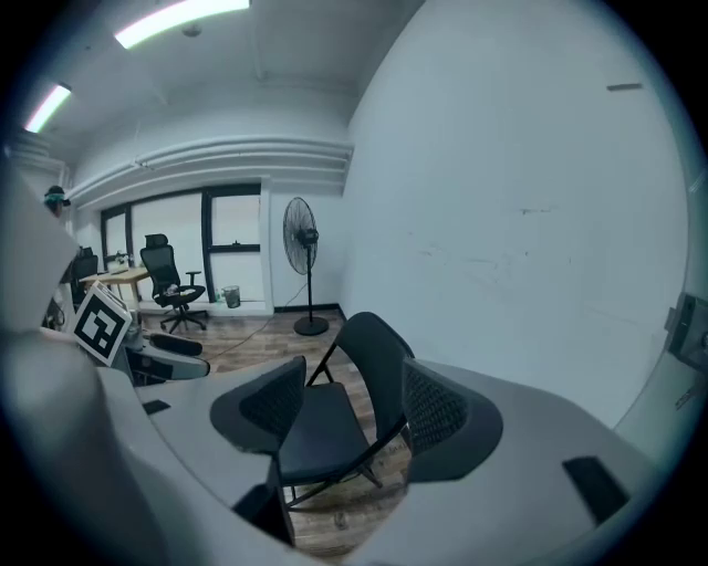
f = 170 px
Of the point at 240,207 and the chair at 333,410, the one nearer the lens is the chair at 333,410.
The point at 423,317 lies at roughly 0.7 m from the camera.
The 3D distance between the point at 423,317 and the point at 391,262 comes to 0.4 m.
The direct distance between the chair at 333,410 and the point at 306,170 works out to 2.4 m.
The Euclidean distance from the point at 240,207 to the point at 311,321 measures 1.8 m.
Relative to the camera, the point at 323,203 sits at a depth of 2.0 m.
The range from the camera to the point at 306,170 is 1.9 m.
